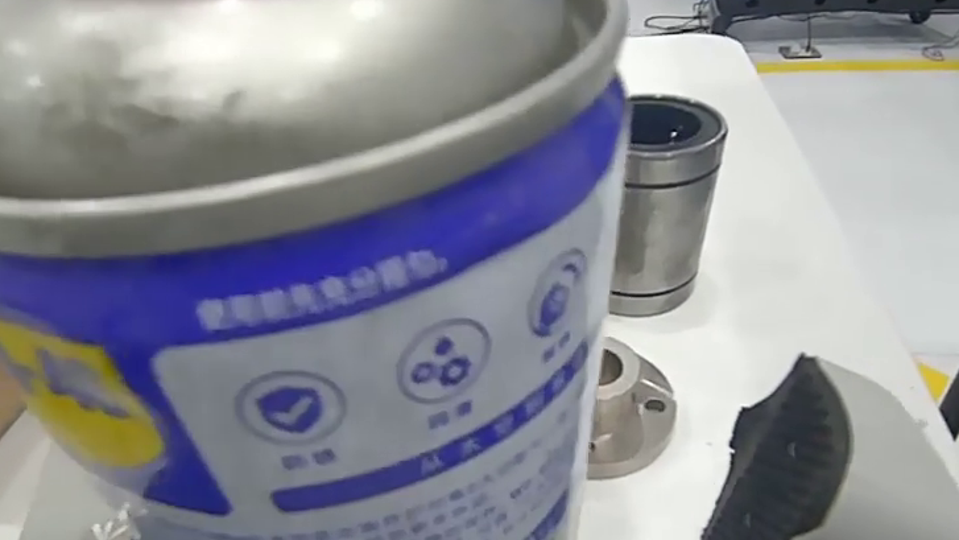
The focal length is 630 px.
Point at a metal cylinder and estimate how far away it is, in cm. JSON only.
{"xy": [676, 235], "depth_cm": 22.9}
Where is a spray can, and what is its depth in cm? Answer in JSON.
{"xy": [259, 159], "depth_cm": 4.2}
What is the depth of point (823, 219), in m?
0.281
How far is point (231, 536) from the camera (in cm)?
6.1
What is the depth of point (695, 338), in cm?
23.9
